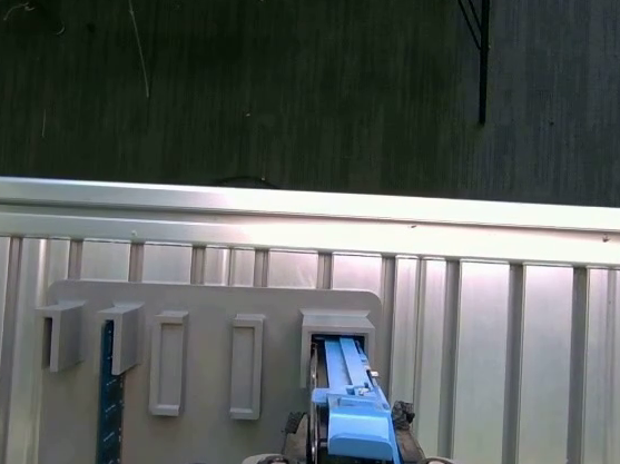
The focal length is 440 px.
Query: Tell me how far into the scene the spot at [79, 106] sits, measured from the camera. Give it in cm. Return JSON.
Result: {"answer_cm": 109.3}
Query: how far is the blue carrier @ [353, 420] from the memory stick @ [108, 402] in real life
Give it in cm. Return JSON.
Result: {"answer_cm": 18.8}
Query: Report the point-to-point distance between the spot at [515, 338] and the spot at [402, 326]. Give it in cm. Return JSON.
Result: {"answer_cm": 7.1}
Query: Is the blue carrier @ [353, 420] more than 20 cm from where the picture was taken? Return JSON.
Result: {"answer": false}
Query: Does the memory stick @ [108, 402] lie beyond 10 cm of the camera? Return JSON.
Result: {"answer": true}
Query: More than 60 cm between the camera and the spot at [18, 66]? Return JSON.
Result: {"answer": true}
Query: the camera and the spot at [340, 76] less than 200 cm apart? Return JSON.
Result: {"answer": true}
